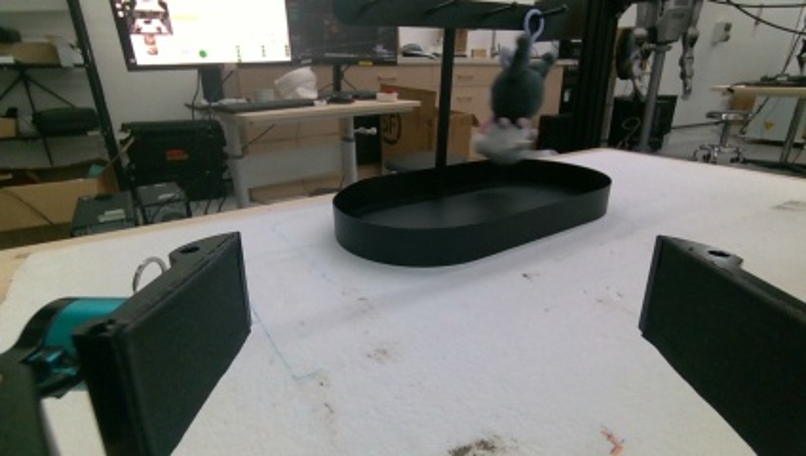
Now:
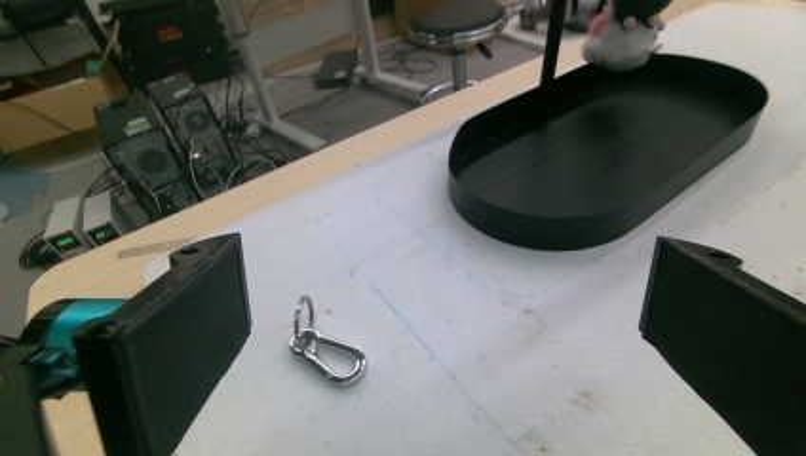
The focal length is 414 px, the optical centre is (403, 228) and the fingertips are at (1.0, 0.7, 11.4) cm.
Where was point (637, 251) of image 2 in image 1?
[478, 271]
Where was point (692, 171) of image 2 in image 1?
[536, 221]
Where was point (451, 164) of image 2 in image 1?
[339, 203]
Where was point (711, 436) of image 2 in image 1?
[483, 383]
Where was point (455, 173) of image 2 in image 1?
[342, 210]
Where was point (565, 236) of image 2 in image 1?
[413, 250]
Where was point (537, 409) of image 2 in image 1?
[332, 358]
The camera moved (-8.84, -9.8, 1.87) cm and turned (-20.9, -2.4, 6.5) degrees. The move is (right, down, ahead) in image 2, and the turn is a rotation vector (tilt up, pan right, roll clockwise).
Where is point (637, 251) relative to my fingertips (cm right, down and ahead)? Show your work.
Same point in image 1: (478, 271)
Lens distortion: small
Without the rotation = (478, 271) rotated by (20.9, 2.4, -6.5) degrees = (495, 107)
Parallax in y = 107 - 251 = -144 px
Pixels from centre = 107 - 228 = -121 px
Depth = (focal length × move down - pixels from centre × move ahead) / parallax = (414 × (-9.8) - (-121) × 1.87) / (-144) = (-4057.2 - (-226.27)) / (-144) = -3830.93 / (-144) = 26.6 cm
Right of the camera ≈ 15.2 cm
Down from the camera ≈ 1.5 cm
From the fingertips = (right, down, depth) - fingertips = (15.2, 1.5, 26.6) - (1.0, 0.7, 11.4) = (14.2, 0.8, 15.2) cm
Between the fingers? no
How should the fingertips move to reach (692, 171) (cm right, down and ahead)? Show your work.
Same point in image 1: (536, 221)
Lens distortion: small
Without the rotation = (536, 221) rotated by (20.9, 2.4, -6.5) degrees = (557, 42)
Parallax in x = 557 - 692 = -135 px
Pixels from centre = 557 - 403 = 154 px
Depth = (focal length × move right - pixels from centre × move ahead) / parallax = (414 × (-8.84) - 154 × 1.87) / (-135) = (-3659.76 - 287.98) / (-135) = -3947.74 / (-135) = 29.2 cm
Right of the camera ≈ 20.6 cm
Down from the camera ≈ -4.0 cm
From the fingertips = (right, down, depth) - fingertips = (20.6, -4.0, 29.2) - (1.0, 0.7, 11.4) = (19.6, -4.7, 17.8) cm
Between the fingers? no
